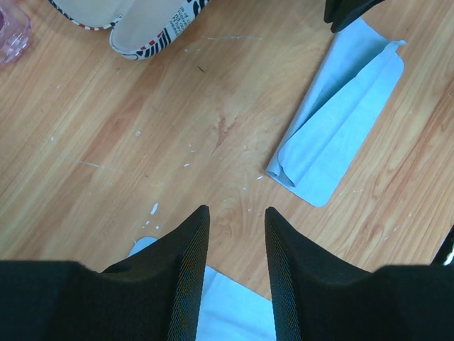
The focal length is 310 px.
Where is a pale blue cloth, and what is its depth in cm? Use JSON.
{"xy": [357, 77], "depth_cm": 22.2}
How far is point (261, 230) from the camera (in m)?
0.229
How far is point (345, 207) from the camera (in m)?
0.239
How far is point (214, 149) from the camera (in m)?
0.224
